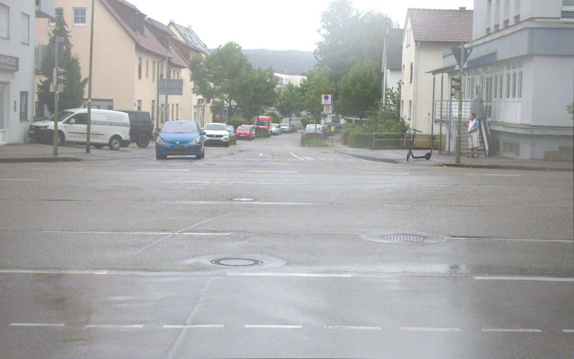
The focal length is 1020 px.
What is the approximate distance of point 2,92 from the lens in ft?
132

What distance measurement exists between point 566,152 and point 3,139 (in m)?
21.6

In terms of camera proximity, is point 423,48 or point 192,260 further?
point 423,48

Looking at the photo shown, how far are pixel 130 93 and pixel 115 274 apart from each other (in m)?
54.5

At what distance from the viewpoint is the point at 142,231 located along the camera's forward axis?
1613 centimetres

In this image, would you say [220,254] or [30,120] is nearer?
[220,254]

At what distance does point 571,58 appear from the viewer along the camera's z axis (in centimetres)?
3695

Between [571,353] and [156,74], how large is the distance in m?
65.4

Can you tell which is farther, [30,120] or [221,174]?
[30,120]

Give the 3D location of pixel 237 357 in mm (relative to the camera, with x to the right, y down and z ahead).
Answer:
(-363, 1380, 7851)

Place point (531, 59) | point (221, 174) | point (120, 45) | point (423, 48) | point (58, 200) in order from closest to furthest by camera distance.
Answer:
point (58, 200)
point (221, 174)
point (531, 59)
point (120, 45)
point (423, 48)

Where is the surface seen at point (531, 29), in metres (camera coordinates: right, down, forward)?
(9.12, -5.39, 37.98)

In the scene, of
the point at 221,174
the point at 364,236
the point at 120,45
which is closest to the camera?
the point at 364,236

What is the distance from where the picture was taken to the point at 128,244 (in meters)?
14.7

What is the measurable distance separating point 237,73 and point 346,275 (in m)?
65.2

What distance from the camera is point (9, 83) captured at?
42.6 metres

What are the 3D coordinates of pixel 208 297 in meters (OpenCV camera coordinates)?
(-0.82, 1.29, 10.96)

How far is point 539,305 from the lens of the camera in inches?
421

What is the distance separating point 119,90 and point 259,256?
53.4 metres

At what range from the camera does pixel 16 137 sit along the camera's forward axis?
43.6 metres

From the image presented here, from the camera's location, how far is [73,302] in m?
10.6

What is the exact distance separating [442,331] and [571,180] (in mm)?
18145

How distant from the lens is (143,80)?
65903 millimetres
